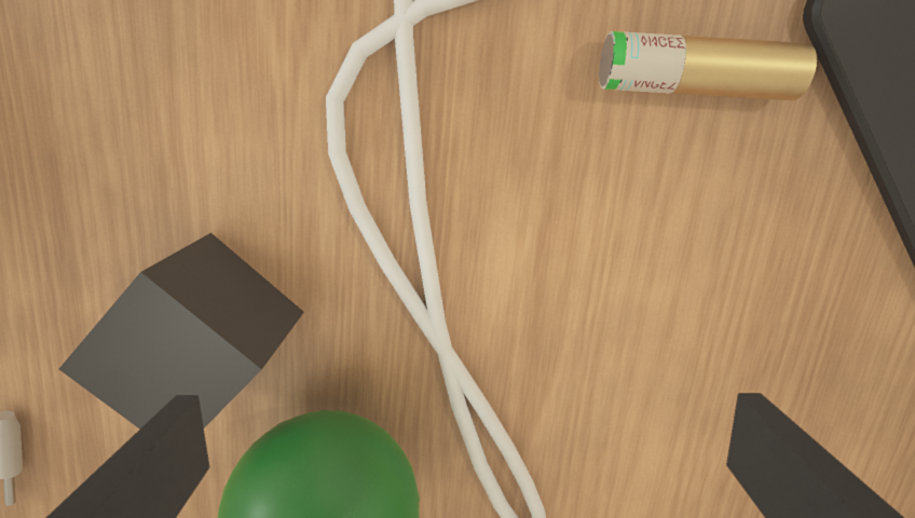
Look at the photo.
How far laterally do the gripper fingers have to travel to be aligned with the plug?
19.6 centimeters left.

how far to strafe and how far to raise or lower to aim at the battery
7.8 centimeters right and 6.7 centimeters up.

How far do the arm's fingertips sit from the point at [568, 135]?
About 13.2 centimeters.

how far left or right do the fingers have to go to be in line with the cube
8.9 centimeters left.

